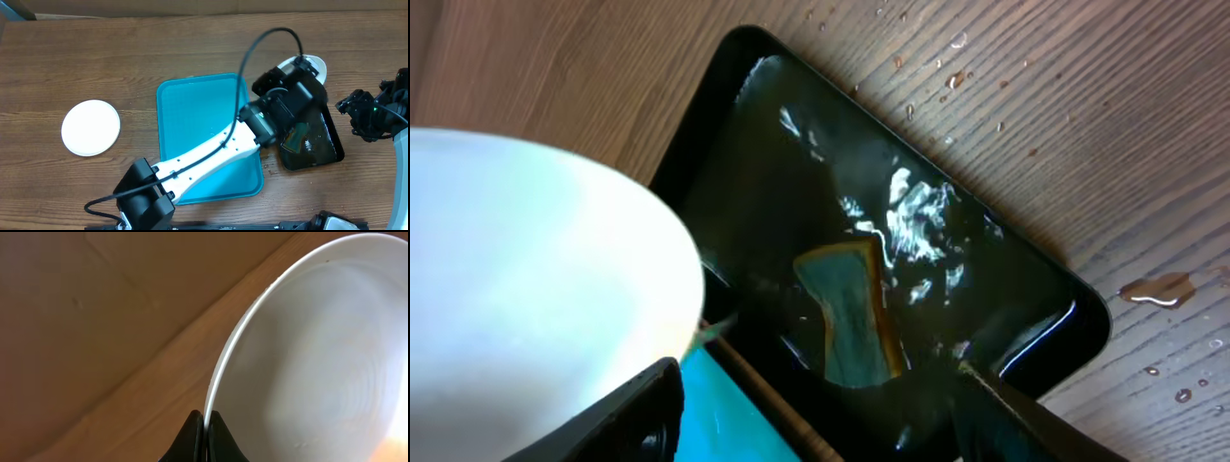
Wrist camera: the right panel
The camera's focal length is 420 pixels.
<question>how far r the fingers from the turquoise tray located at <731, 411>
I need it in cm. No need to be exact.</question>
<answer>30 cm</answer>
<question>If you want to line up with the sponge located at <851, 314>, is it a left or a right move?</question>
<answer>Right</answer>
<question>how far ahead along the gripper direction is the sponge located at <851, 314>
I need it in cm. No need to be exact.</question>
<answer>17 cm</answer>
